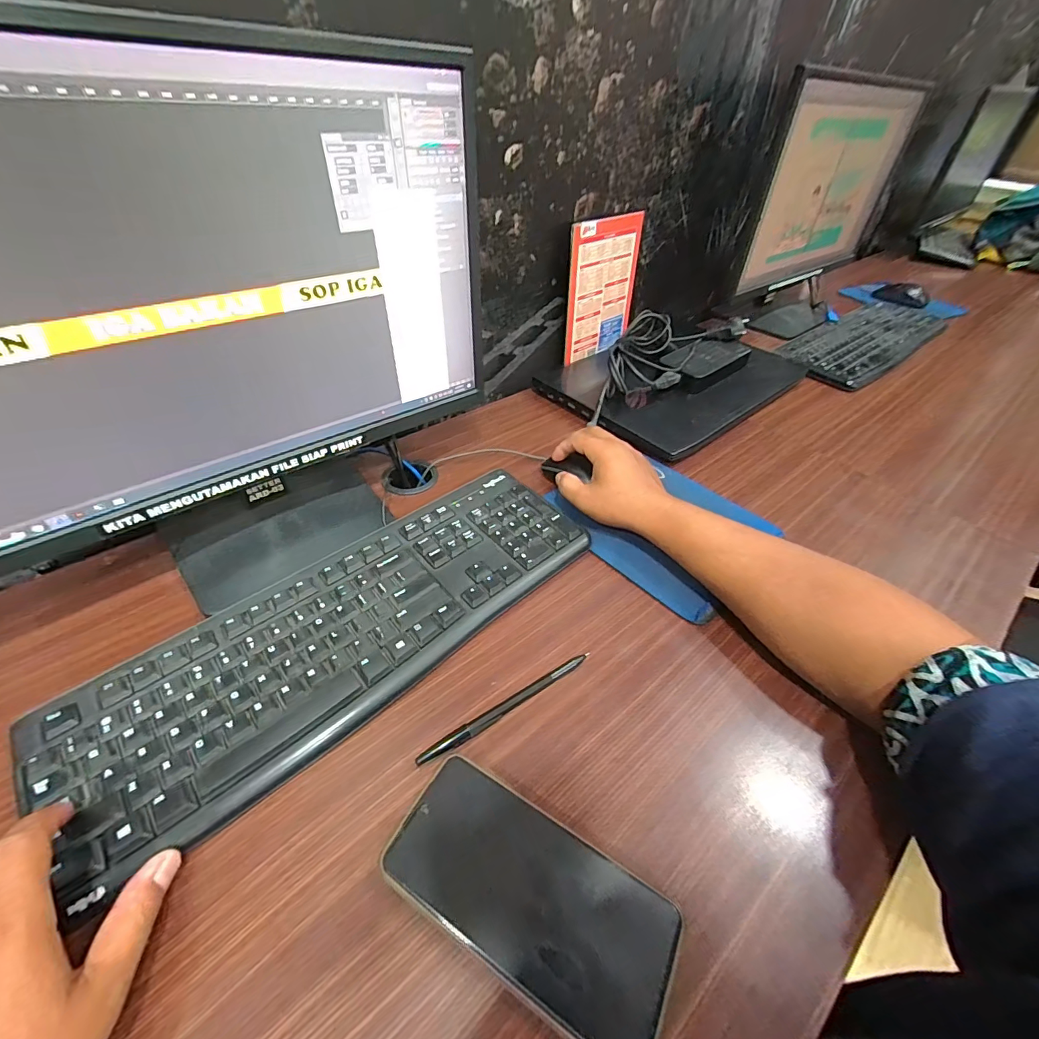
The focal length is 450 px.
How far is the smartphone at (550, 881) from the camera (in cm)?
26.0
